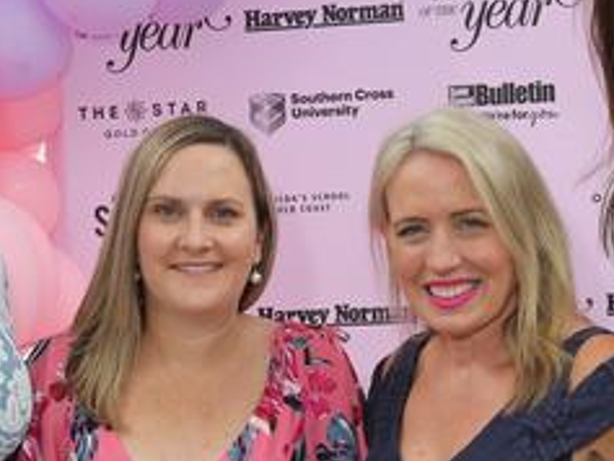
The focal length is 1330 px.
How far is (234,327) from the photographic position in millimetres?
1890

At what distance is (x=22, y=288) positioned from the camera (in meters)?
2.20

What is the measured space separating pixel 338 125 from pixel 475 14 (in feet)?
1.28

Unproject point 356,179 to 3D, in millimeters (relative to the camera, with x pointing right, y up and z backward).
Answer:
(112, 114, -3011)

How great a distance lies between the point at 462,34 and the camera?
294 centimetres

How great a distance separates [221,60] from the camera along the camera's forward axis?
2974 mm

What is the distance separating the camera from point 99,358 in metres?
1.82

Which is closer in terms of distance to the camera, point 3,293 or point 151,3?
point 3,293

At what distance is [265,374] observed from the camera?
72.1 inches

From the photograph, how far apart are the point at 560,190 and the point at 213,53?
836 millimetres

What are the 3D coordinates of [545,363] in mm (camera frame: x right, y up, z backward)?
(286, -160, -1581)

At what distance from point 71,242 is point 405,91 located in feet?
2.74

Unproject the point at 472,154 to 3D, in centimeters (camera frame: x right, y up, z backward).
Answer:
(20, 9, -163)

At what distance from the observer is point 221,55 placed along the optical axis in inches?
117

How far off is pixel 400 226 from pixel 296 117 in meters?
1.34

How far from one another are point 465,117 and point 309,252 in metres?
1.40

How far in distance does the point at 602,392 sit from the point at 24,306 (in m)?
1.07

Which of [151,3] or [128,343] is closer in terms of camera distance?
[128,343]

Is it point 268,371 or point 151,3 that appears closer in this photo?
point 268,371

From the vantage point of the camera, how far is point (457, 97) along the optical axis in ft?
9.78

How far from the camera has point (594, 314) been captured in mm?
3059
